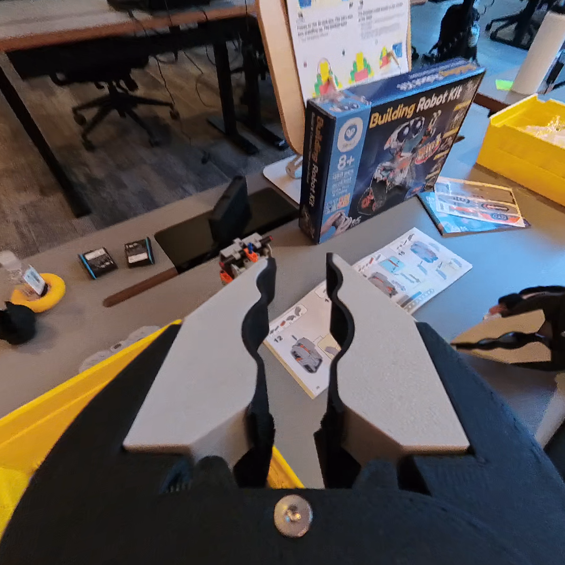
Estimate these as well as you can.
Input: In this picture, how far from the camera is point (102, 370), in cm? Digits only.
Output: 33.4
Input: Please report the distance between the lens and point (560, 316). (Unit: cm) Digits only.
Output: 33.4
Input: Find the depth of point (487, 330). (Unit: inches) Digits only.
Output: 14.4
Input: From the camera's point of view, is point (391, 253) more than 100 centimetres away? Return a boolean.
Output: false
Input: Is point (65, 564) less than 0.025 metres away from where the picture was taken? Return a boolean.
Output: false
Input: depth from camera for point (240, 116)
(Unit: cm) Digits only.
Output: 240.8
